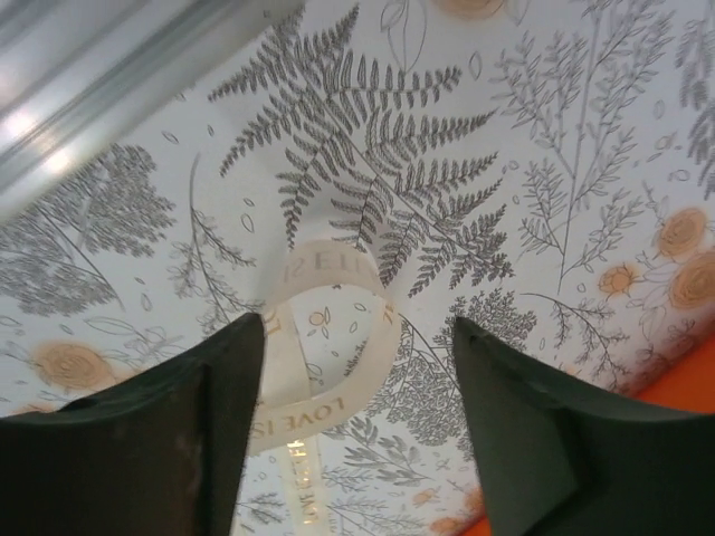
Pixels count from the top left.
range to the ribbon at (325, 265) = 7.0 in
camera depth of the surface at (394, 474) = 11.2 in
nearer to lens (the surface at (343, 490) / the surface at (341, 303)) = The surface at (341, 303)
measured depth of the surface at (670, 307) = 10.0 in
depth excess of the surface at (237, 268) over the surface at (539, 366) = 3.9 in
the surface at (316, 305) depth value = 8.3 in
